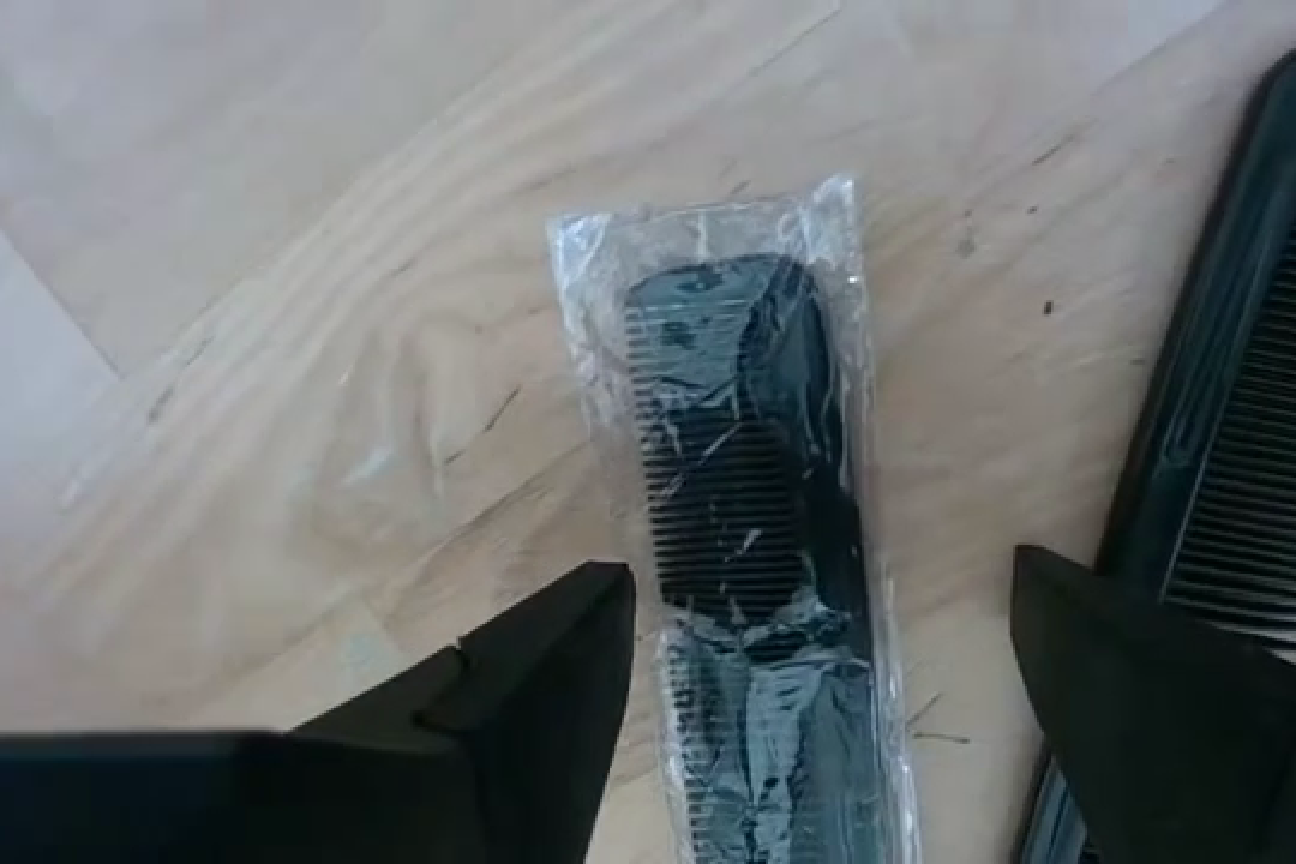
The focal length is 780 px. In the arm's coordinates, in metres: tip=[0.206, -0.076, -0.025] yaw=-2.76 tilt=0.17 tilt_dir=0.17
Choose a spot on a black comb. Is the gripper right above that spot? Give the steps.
Black comb: at (735, 375)
Where the gripper would land: (822, 575)
Gap right in the picture ≈ -0.011 m
Gap up in the picture ≈ 0.029 m
Picture right, in the arm's axes = (cos(yaw), sin(yaw)) = (cos(-2.76), sin(-2.76)) = (-0.928, -0.372)
Picture up, in the arm's axes = (-sin(yaw), cos(yaw)) = (0.372, -0.928)
Move = gap right × picture right + gap up × picture up = -0.011 × (-0.928, -0.372) + 0.029 × (0.372, -0.928) = (0.021, -0.023) m
Target = tip + move = (0.206, -0.076) + (0.021, -0.023) = (0.227, -0.099) m
Distance to move = √(0.021² + (-0.023)²) = 0.031 m
Lined up (within 0.02 m)? 0.031 ≥ 0.02, so no
